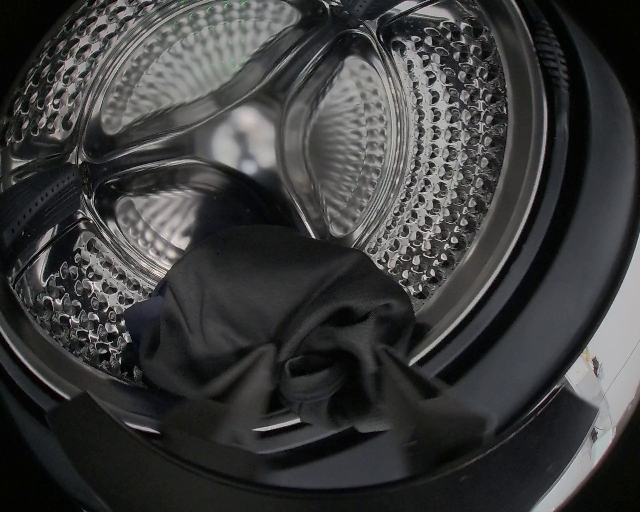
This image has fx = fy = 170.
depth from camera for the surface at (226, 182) About 17.8 cm.
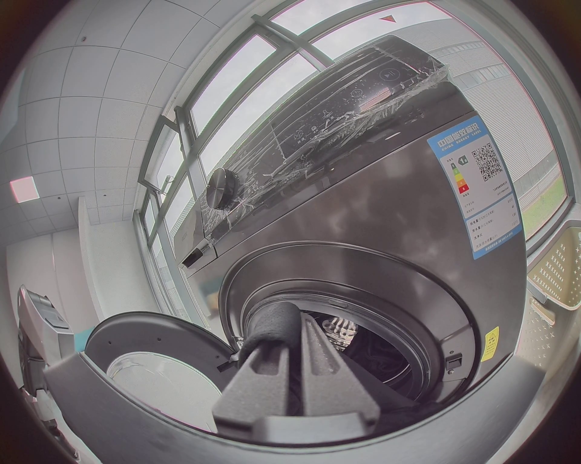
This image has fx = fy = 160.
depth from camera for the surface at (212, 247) About 25.0 cm.
